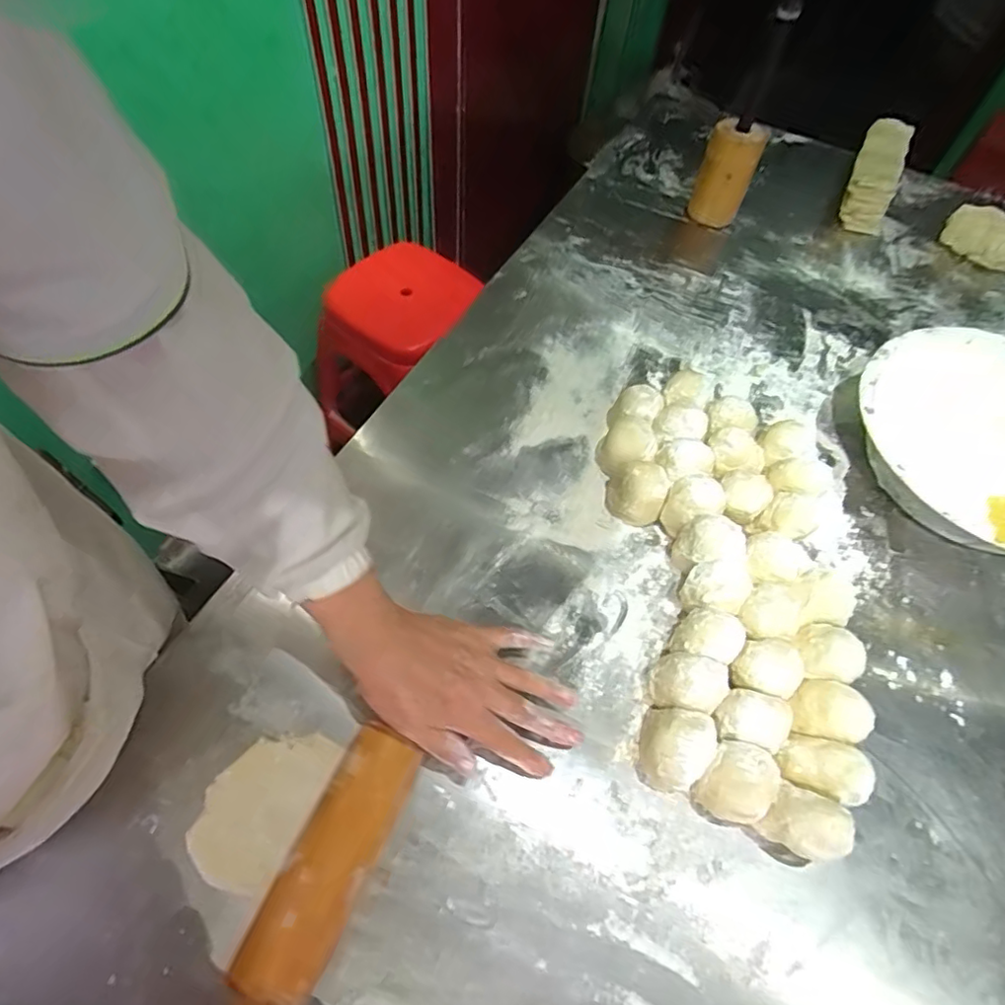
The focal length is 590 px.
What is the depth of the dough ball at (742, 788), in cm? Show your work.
Edges: (759, 747), (714, 819)
Real size ≈ 6.5 cm
Size in the image = √((759 - 714)² + (819 - 747)²) = 85 px
Depth = focal length × real size / size in the image = 590 × 6.5 / 85 = 45.1 cm
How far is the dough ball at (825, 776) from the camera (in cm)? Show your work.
Edges: (779, 751), (873, 791)
Real size ≈ 8.0 cm
Size in the image = √((873 - 779)² + (791 - 751)²) = 102 px
Depth = focal length × real size / size in the image = 590 × 8.0 / 102 = 46.3 cm
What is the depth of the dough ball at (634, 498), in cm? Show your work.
Edges: (606, 485), (671, 485)
Real size ≈ 6.5 cm
Size in the image = 671 - 606 = 65 px
Depth = focal length × real size / size in the image = 590 × 6.5 / 65 = 59.0 cm
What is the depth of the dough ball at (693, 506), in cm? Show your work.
Edges: (658, 520), (722, 487)
Real size ≈ 7.1 cm
Size in the image = √((722 - 658)² + (520 - 487)²) = 72 px
Depth = focal length × real size / size in the image = 590 × 7.1 / 72 = 58.2 cm
